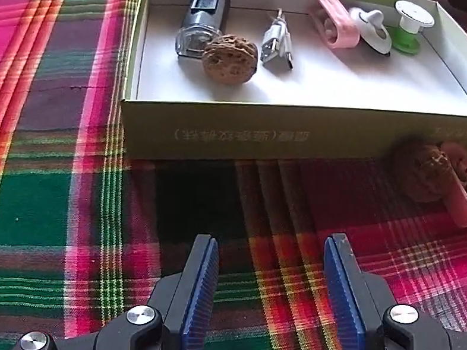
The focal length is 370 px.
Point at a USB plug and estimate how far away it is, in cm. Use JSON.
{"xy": [277, 43], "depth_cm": 21.9}
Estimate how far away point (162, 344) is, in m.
0.072
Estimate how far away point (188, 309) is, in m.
0.082
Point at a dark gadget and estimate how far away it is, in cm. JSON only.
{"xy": [204, 19], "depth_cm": 20.4}
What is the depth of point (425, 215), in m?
0.176
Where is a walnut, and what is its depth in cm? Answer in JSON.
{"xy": [229, 57], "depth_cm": 18.6}
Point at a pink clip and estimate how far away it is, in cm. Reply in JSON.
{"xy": [333, 21], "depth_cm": 23.7}
